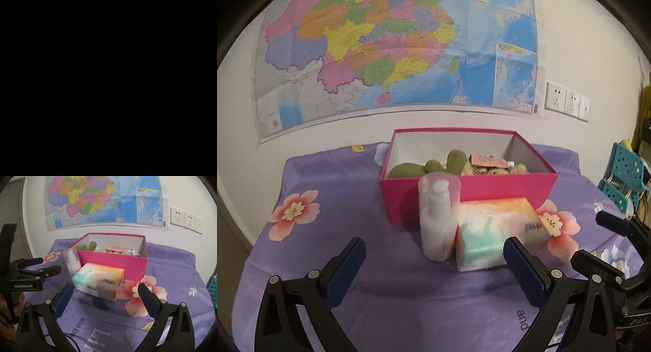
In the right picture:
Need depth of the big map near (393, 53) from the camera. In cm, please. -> 28.2 cm
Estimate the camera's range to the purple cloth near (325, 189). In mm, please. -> 348 mm
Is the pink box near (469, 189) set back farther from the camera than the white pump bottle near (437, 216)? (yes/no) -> yes
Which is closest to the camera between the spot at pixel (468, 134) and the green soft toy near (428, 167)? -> the green soft toy near (428, 167)
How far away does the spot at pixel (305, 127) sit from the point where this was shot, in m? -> 0.353 m
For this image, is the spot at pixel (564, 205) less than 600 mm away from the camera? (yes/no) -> yes
